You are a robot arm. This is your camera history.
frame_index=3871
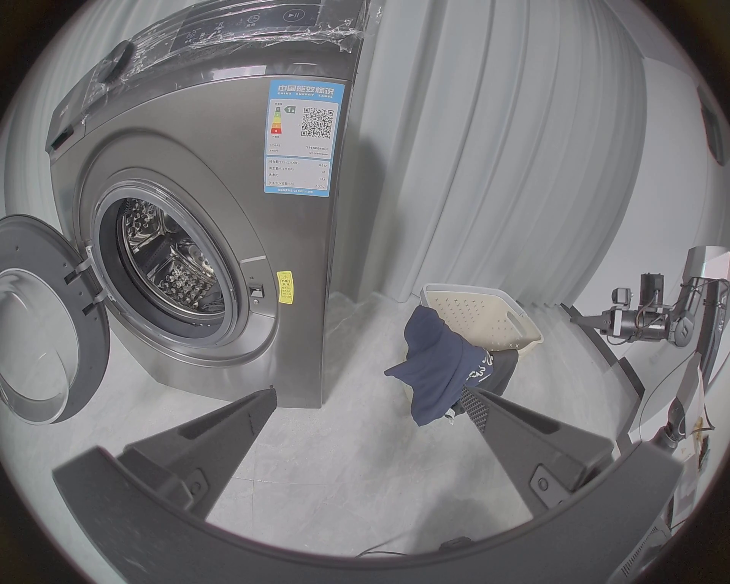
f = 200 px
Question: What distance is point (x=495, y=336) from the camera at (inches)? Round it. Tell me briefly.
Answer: The camera is 26 in from point (x=495, y=336).

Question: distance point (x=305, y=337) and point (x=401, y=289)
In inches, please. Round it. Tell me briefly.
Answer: approx 29 in

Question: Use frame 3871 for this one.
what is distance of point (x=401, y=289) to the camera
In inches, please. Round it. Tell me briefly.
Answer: I'd estimate 39 in.

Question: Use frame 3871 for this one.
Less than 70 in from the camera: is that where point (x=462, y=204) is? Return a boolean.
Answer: true

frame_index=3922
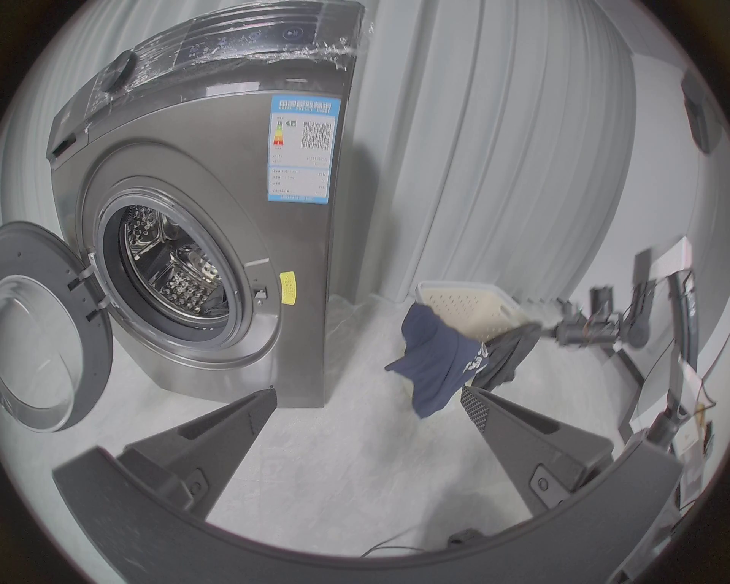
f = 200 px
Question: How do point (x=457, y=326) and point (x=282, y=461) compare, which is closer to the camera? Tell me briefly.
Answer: Point (x=282, y=461) is the nearer one.

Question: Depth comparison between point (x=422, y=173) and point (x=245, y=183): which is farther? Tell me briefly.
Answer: Farther: point (x=422, y=173)

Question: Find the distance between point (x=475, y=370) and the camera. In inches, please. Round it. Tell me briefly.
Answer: Approximately 16 in.

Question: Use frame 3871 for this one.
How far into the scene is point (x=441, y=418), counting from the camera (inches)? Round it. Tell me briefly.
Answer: 23 in.

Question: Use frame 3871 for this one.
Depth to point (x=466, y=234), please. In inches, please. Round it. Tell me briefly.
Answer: Looks like 31 in.

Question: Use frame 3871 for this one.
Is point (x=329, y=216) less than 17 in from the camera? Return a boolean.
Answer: true

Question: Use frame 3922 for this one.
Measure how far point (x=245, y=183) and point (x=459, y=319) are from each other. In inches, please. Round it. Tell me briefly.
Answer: Roughly 31 in.

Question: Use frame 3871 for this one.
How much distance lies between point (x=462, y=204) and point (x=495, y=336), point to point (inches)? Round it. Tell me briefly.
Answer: About 22 in, straight-line.

